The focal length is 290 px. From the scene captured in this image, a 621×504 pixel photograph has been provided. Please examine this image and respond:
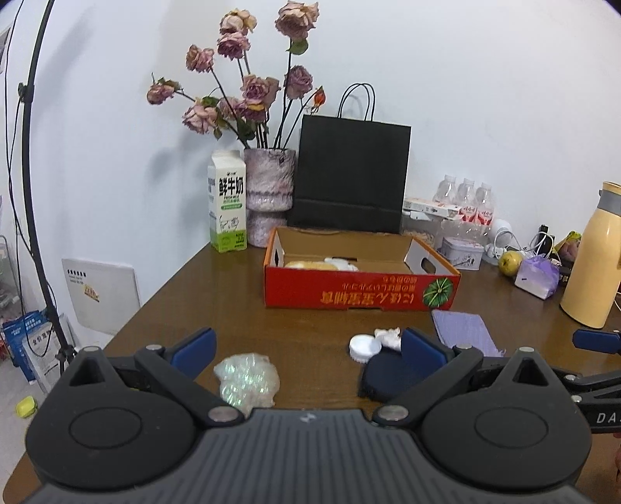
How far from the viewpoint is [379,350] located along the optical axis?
1.100 ft

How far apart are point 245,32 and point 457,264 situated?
28.37 inches

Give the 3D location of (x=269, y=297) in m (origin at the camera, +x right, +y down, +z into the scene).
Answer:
(-0.060, 0.059, 0.434)

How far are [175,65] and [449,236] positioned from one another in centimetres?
91.3

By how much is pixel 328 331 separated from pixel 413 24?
0.80 meters

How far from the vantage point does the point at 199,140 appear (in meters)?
0.72

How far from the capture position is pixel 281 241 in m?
0.63

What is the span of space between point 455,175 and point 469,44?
414 mm

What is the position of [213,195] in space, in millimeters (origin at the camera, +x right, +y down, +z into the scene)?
(-213, -140, 610)

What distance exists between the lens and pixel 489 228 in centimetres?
70.3

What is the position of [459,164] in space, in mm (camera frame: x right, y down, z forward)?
(417, -263, 697)

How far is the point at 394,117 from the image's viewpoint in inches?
26.35

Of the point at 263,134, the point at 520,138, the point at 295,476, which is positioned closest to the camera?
the point at 295,476

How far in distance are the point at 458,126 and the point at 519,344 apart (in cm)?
58.8

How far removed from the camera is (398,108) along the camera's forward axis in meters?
0.66

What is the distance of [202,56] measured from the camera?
46.6 cm

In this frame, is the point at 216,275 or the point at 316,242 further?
the point at 316,242

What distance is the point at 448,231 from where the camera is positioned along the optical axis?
714mm

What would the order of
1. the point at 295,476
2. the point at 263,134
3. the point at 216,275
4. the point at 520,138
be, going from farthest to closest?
the point at 520,138, the point at 263,134, the point at 216,275, the point at 295,476

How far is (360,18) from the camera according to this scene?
1.862 ft

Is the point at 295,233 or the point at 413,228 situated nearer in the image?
the point at 295,233

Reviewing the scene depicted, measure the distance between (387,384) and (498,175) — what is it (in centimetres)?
73.7

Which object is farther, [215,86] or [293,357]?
[215,86]
